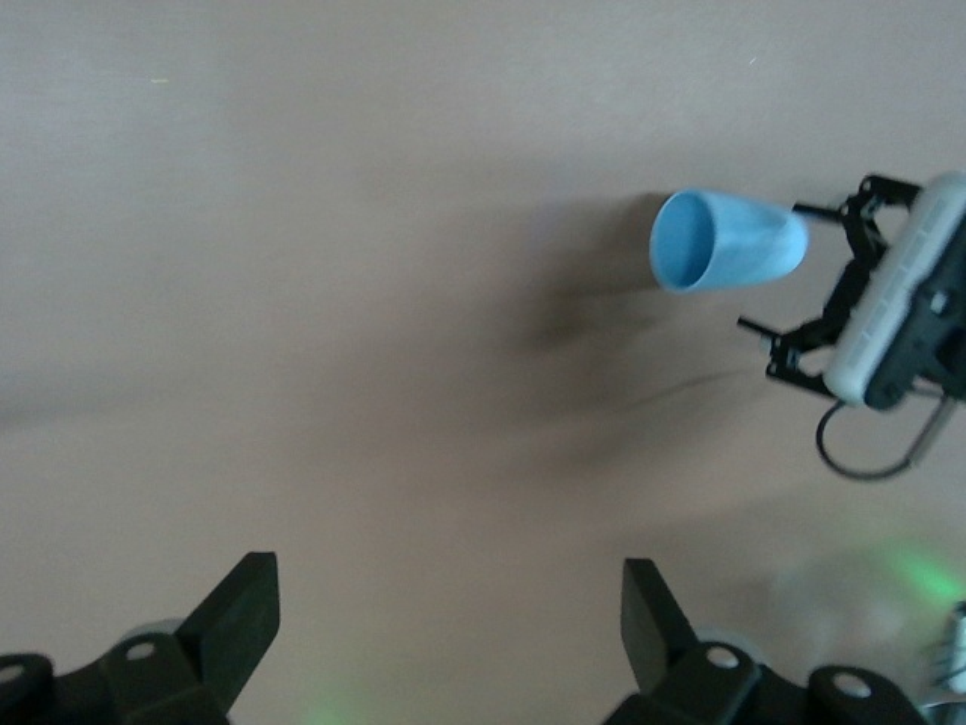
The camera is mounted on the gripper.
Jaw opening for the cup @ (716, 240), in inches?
I'd say 2.7 inches.
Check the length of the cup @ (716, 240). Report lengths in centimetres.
It's about 12.7 centimetres long.
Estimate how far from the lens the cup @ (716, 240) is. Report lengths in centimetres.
Maybe 41.0 centimetres.
